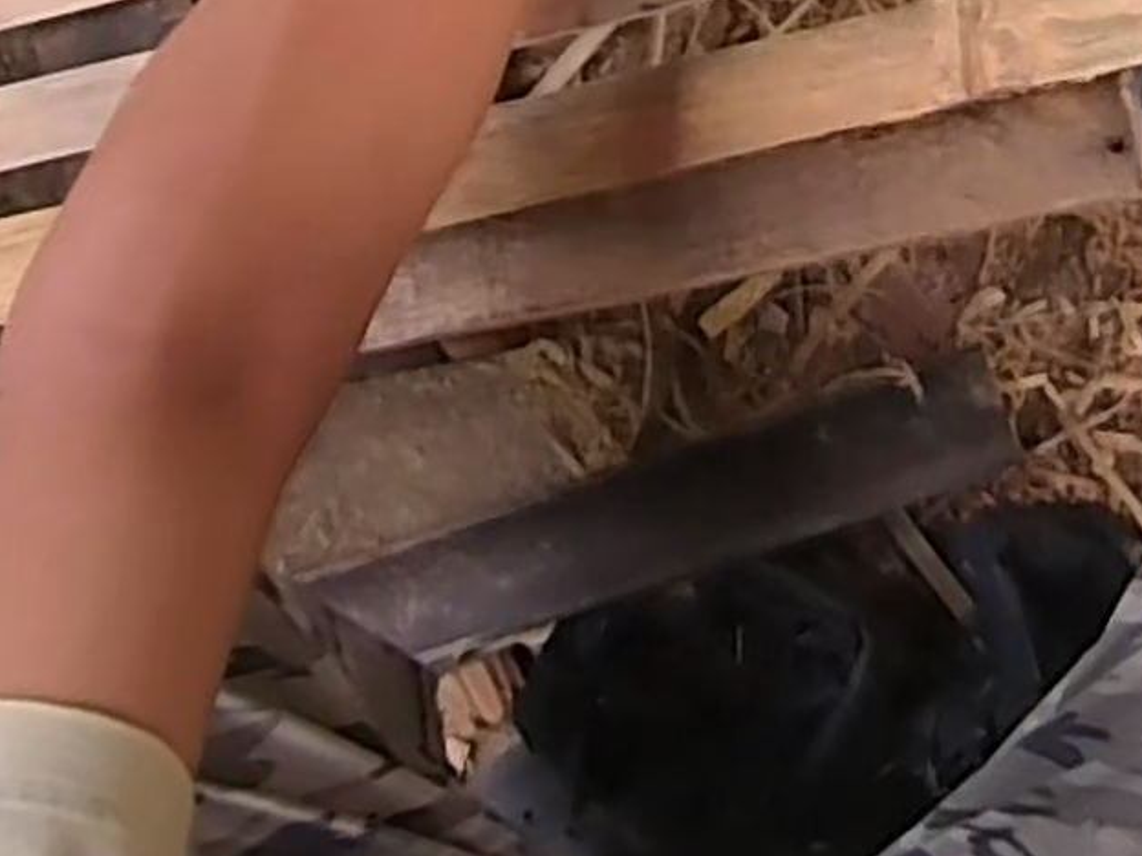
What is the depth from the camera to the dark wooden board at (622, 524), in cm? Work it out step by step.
Edges: (353, 617), (1004, 406)
True size across the line of sight ≈ 38.8 cm
Size in pixels = √((1004 - 353)² + (617 - 406)²) = 684 px
Focal length ≈ 1370 px
Distance from the camera = focal length × true size / size in pixels = 1370 × 38.8 / 684 = 77.7 cm
